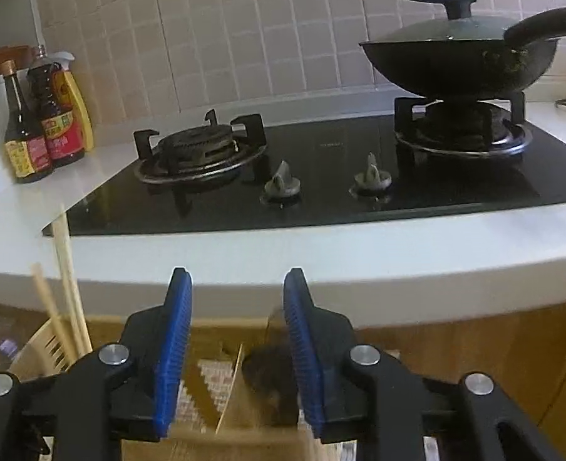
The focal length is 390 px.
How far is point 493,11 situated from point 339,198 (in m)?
0.631

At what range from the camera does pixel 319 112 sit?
2.588 ft

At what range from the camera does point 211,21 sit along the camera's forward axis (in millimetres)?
736

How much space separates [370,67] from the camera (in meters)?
0.747

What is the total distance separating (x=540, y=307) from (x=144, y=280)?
14.29 inches

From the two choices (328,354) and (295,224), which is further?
(295,224)

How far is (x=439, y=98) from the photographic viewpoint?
1.559ft

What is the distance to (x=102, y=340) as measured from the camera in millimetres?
225

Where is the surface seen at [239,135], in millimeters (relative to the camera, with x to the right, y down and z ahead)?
(-68, -149, 594)

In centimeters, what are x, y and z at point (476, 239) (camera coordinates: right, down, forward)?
(16.7, 1.2, 30.3)

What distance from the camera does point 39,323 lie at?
410mm

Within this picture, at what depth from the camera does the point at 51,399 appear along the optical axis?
0.220 feet

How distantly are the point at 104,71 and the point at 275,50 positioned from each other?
42.9cm

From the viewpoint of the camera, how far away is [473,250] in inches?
11.41

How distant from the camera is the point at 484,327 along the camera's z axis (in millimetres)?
314

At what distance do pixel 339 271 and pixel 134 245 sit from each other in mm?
214

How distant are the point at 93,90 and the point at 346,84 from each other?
2.030ft

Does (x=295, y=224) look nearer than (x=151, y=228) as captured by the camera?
Yes

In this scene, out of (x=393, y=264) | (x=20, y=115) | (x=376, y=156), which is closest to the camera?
(x=393, y=264)

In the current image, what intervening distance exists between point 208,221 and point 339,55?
52.8cm

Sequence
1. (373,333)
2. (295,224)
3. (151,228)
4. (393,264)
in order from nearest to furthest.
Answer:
(393,264)
(373,333)
(295,224)
(151,228)

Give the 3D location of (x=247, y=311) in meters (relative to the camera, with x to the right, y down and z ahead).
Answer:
(-0.028, 0.066, 0.309)

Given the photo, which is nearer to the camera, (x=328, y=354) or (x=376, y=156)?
(x=328, y=354)
